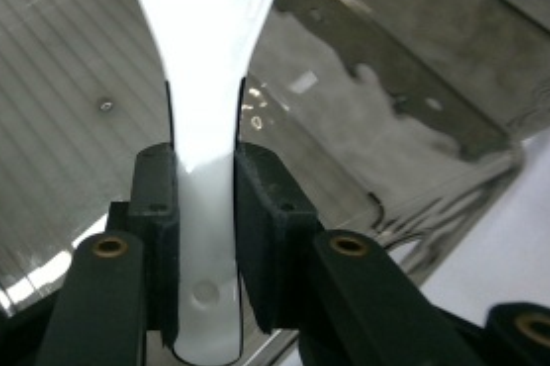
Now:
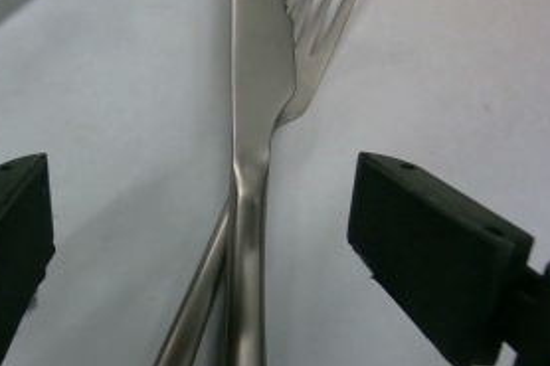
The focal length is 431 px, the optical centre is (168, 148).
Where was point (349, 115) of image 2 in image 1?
out of view
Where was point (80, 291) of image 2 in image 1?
out of view
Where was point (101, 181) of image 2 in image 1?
out of view
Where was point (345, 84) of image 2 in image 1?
out of view
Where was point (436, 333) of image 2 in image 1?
on the gripper
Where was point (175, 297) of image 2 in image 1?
out of view
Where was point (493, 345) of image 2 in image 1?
on the gripper
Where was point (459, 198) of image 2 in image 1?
on the gripper
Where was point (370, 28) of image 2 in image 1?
out of view
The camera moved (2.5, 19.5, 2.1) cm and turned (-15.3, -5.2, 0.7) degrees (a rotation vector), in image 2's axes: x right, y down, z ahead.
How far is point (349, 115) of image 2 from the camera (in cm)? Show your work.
Same point in image 1: out of view, so can't triangulate
Estimated depth ≈ 14.5 cm
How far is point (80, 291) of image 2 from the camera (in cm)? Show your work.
Same point in image 1: out of view, so can't triangulate
Estimated depth ≈ 13.5 cm
